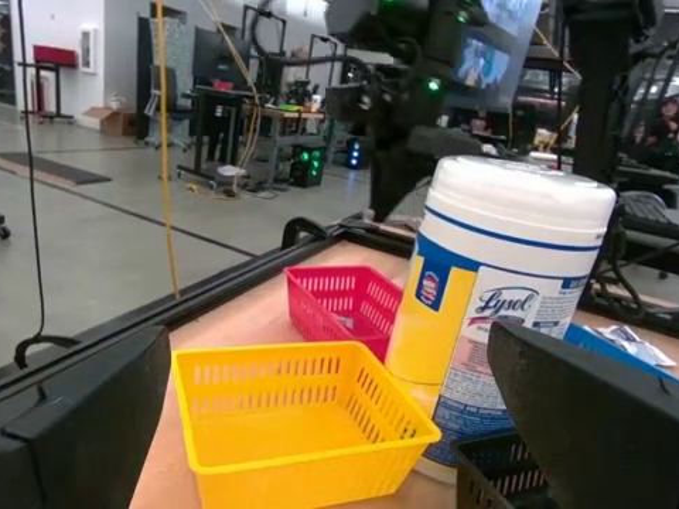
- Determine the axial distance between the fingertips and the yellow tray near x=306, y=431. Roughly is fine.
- 18 centimetres
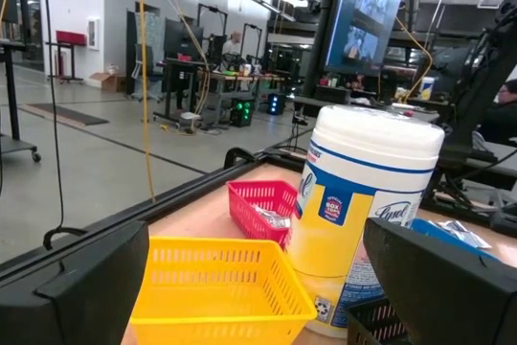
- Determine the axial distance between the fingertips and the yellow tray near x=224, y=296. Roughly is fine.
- 17 centimetres
